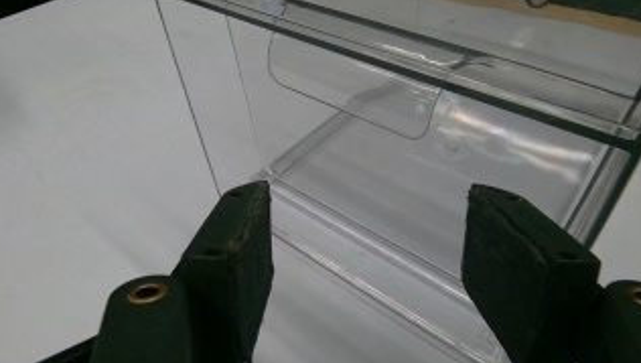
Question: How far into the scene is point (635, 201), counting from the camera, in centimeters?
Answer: about 21.5 cm

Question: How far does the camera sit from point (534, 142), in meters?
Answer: about 0.102 m

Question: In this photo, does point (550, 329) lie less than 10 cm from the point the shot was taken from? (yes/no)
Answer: yes

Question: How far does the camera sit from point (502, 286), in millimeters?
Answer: about 86 mm

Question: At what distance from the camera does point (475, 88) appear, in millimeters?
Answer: about 96 mm

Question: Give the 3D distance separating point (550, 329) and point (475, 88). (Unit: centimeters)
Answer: about 5.2 cm

